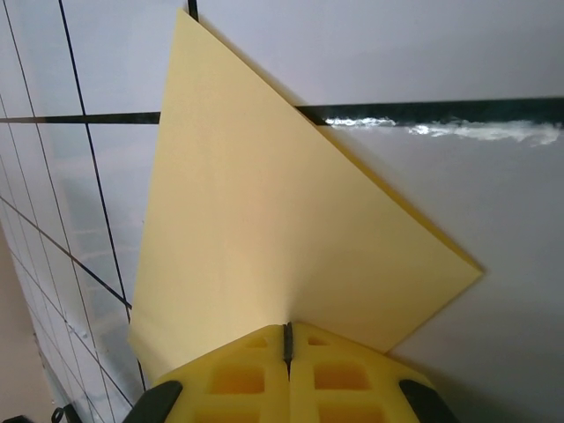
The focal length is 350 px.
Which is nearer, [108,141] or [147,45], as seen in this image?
[147,45]

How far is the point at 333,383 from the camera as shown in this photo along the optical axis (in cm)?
7.2

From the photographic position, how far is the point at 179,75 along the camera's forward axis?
100 millimetres

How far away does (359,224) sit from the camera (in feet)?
0.231

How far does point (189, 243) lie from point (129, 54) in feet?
0.223

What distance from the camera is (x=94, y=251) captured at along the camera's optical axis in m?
0.211

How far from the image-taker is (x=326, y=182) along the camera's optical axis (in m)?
0.074

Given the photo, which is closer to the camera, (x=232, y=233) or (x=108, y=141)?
(x=232, y=233)

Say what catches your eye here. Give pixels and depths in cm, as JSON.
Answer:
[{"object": "sheet", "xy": [263, 219], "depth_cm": 9.1}]

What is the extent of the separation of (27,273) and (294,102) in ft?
1.815

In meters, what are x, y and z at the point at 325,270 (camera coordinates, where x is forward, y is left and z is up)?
(0.080, -0.010, -0.013)

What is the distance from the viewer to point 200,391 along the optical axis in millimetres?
61

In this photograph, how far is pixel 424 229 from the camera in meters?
0.061

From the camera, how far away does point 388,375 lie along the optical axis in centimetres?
6.4

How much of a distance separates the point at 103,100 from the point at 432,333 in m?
0.146

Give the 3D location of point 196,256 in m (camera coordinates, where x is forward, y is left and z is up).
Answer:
(0.122, 0.030, -0.014)

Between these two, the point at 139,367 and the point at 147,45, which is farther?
the point at 139,367

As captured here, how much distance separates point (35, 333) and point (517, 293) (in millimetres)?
806
